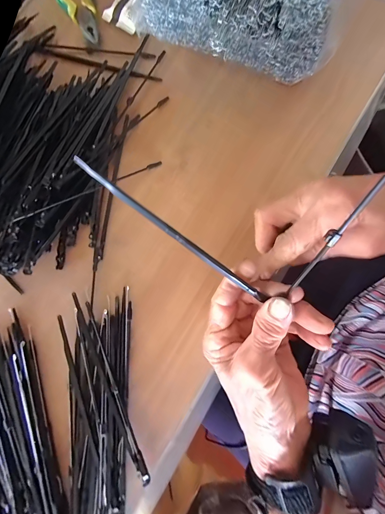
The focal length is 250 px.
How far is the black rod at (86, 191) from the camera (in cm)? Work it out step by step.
Edges: (12, 221), (162, 162)
True size ≈ 18.3 cm
Apparent size = √((162 - 12)² + (221 - 162)²) = 161 px
Depth = focal length · true size / apparent size = 250 · 18.3 / 161 = 28.4 cm
